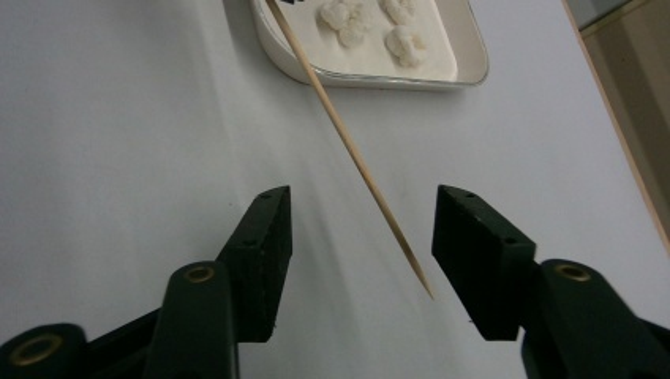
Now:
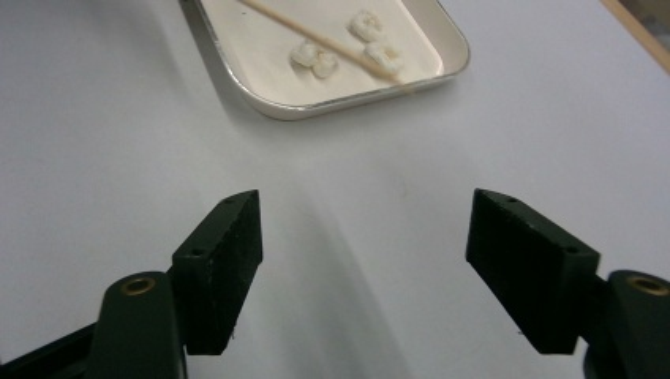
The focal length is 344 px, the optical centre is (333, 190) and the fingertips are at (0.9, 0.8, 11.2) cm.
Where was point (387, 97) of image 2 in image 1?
[404, 88]
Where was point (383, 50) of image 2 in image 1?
[411, 37]
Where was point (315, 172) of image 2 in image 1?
[321, 149]
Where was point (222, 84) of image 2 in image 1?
[236, 15]
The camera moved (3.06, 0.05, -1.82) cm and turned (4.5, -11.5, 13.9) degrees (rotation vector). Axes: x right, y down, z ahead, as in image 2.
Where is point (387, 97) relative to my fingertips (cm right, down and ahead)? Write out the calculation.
In image 1: (404, 88)
Lens distortion: small
Corrected for the turn = (404, 88) rotated by (-4.5, 11.5, -13.9) degrees = (452, 89)
Parallax in x = 452 - 387 = 65 px
Pixels from centre = 452 - 333 = 119 px
Depth = (focal length × move right - pixels from centre × move ahead) / parallax = (344 × 3.06 - 119 × (-1.82)) / 65 = (1052.64 - (-216.58)) / 65 = 1269.22 / 65 = 19.5 cm
Right of the camera = (x - centre x) × depth / focal length = (387 - 333) × 19.5 / 344 = 3.1 cm
Down from the camera = (y - centre y) × depth / focal length = (97 - 190) × 19.5 / 344 = -5.3 cm
From the fingertips = (right, down, depth) - fingertips = (3.1, -5.3, 19.5) - (0.9, 0.8, 11.2) = (2.2, -6.1, 8.3) cm
Between the fingers? no
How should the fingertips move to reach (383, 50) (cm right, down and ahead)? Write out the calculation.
In image 1: (411, 37)
Lens distortion: small
Corrected for the turn = (411, 37) rotated by (-4.5, 11.5, -13.9) degrees = (445, 38)
Parallax in x = 445 - 383 = 62 px
Pixels from centre = 445 - 333 = 112 px
Depth = (focal length × move right - pixels from centre × move ahead) / parallax = (344 × 3.06 - 112 × (-1.82)) / 62 = (1052.64 - (-203.84)) / 62 = 1256.48 / 62 = 20.3 cm
Right of the camera = (x - centre x) × depth / focal length = (383 - 333) × 20.3 / 344 = 3.0 cm
Down from the camera = (y - centre y) × depth / focal length = (50 - 190) × 20.3 / 344 = -8.3 cm
From the fingertips = (right, down, depth) - fingertips = (3.0, -8.3, 20.3) - (0.9, 0.8, 11.2) = (2.1, -9.1, 9.1) cm
Between the fingers? no
